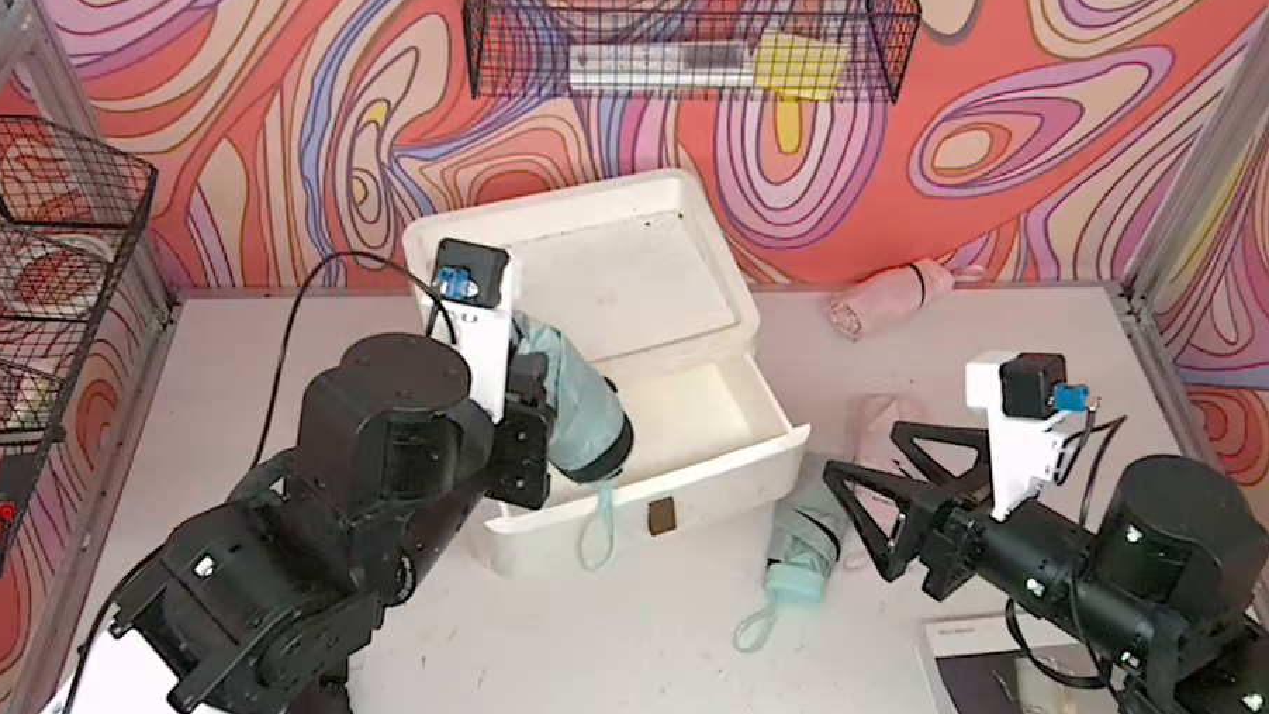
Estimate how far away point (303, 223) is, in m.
1.199
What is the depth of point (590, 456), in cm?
70.6
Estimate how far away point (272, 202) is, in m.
1.177
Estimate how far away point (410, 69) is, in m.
1.055
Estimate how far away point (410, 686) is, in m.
0.927
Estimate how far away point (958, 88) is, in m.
1.073
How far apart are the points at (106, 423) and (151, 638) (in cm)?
82.5
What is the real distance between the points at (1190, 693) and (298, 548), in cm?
44.1
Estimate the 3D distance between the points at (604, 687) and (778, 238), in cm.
57.4
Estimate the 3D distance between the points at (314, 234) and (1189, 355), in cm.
102.3
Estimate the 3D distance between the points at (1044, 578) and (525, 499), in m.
0.293
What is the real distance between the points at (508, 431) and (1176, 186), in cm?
95.9
